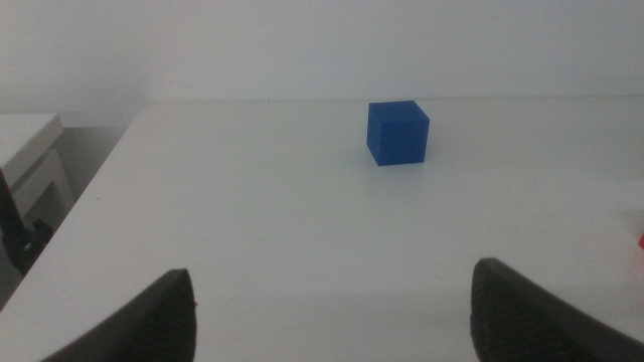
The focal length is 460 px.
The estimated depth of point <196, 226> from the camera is 15.5 in.
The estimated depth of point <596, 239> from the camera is 14.9 in.
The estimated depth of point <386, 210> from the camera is 16.3 in.
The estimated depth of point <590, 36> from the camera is 23.9 in.
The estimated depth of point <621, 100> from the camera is 25.3 in.
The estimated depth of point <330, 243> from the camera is 14.8 in.
